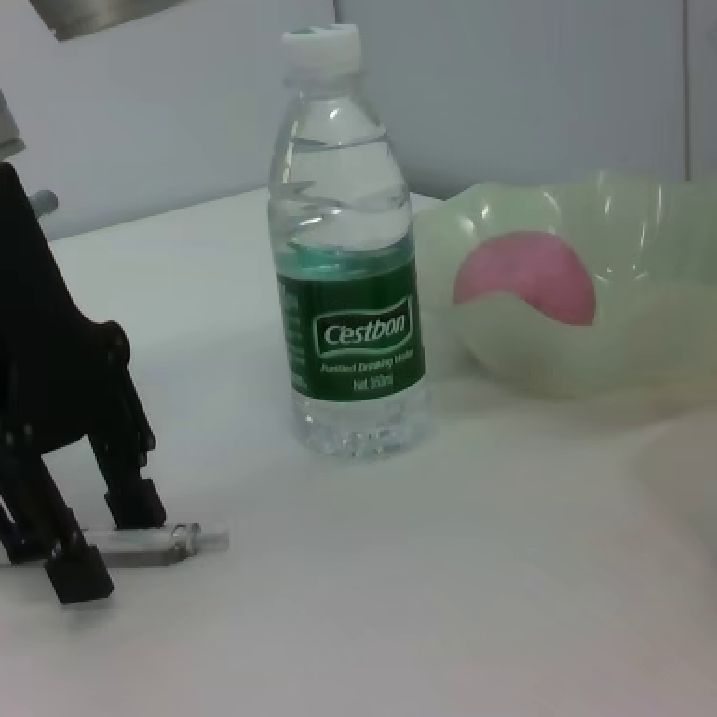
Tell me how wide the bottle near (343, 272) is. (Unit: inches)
About 2.2 in, judging by the image.
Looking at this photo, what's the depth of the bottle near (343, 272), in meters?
0.447 m or so.
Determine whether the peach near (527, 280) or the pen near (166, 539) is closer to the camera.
The closer one is the pen.
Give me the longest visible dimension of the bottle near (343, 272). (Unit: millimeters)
Looks like 179 mm.
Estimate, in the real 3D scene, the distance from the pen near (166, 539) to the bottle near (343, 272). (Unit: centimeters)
~12.3 cm
